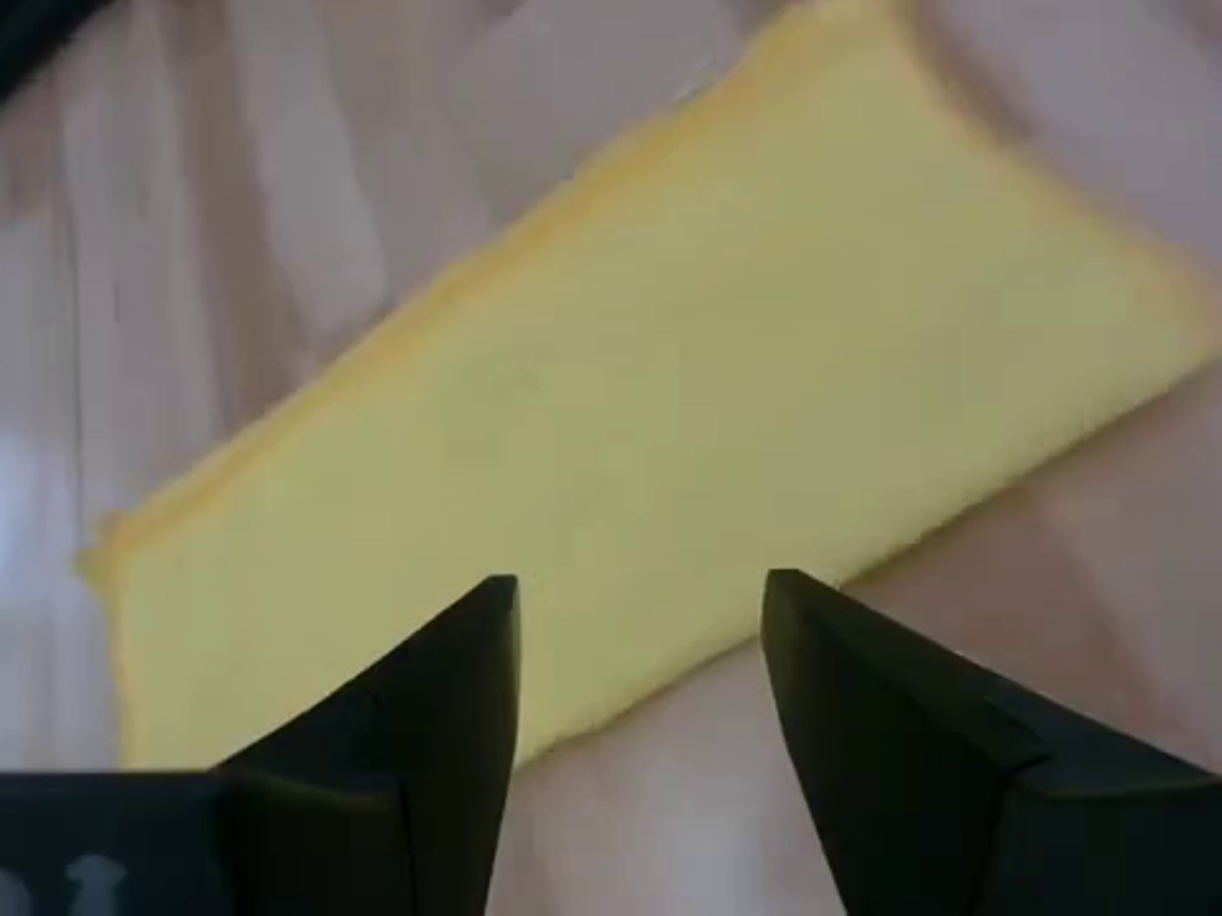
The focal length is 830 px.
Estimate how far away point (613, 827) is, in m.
0.19
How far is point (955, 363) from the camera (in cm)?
18.1
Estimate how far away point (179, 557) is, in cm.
28.4
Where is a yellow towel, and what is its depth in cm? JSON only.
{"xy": [812, 317], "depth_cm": 20.0}
